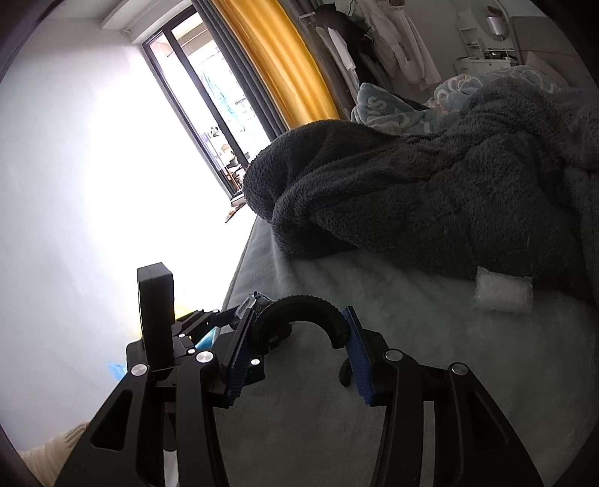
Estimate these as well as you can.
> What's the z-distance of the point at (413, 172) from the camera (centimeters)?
Roughly 24.9 cm from the viewpoint.
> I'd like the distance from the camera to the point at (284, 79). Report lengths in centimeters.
Somewhere near 142.1 cm.
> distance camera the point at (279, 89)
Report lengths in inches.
58.8 in or so.
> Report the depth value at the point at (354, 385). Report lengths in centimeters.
The depth is 17.6 cm.
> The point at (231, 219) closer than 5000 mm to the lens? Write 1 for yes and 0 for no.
1
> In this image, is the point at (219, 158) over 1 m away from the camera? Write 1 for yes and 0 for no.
1
